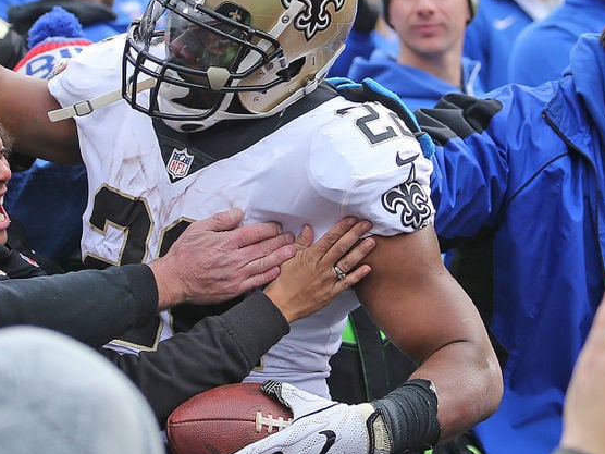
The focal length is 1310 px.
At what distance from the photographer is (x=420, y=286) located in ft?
9.89

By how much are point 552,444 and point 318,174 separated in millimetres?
1204

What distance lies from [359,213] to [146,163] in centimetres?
56

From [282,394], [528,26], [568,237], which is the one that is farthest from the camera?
[528,26]

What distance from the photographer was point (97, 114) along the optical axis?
328cm

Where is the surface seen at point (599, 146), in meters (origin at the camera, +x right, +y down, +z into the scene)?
(0.84, -0.23, 3.77)

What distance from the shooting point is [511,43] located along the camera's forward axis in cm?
630

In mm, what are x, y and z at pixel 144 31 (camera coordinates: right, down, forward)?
(-374, -463, 3078)

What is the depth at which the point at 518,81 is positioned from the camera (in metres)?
5.25

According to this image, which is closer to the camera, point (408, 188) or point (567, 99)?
point (408, 188)

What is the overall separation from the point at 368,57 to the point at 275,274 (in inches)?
132

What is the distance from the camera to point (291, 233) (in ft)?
10.0

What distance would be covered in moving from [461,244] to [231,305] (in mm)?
986

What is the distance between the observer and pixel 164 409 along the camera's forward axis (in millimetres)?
2793

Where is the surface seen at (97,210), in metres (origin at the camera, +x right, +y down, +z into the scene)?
(-0.50, -0.04, 3.21)

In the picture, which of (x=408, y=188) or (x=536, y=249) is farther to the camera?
(x=536, y=249)

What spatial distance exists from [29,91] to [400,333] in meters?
1.20

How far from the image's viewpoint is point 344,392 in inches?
139

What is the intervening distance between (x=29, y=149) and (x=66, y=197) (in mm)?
313

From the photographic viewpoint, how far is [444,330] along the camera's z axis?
9.82 ft

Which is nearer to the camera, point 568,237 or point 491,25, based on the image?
point 568,237

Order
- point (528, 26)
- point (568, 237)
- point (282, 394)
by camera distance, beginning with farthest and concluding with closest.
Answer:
point (528, 26) > point (568, 237) > point (282, 394)

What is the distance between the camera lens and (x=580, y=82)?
3.82 m
